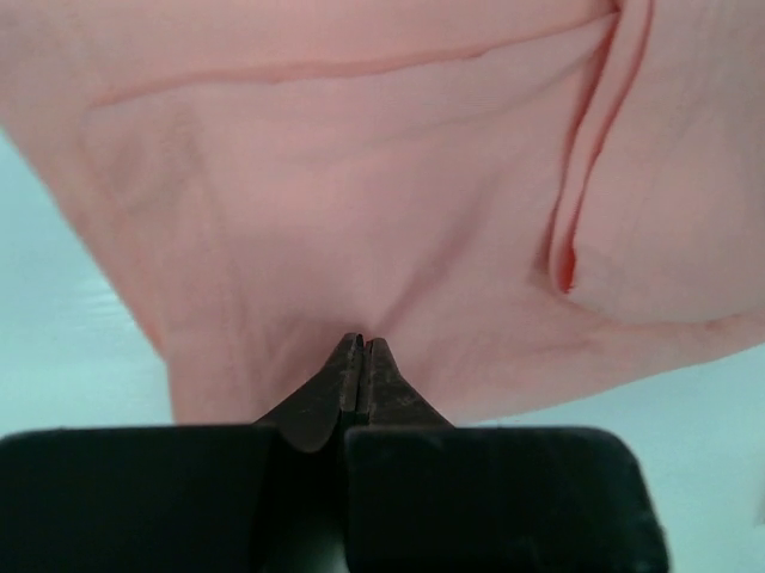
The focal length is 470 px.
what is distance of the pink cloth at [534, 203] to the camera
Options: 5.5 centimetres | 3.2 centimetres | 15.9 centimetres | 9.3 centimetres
15.9 centimetres
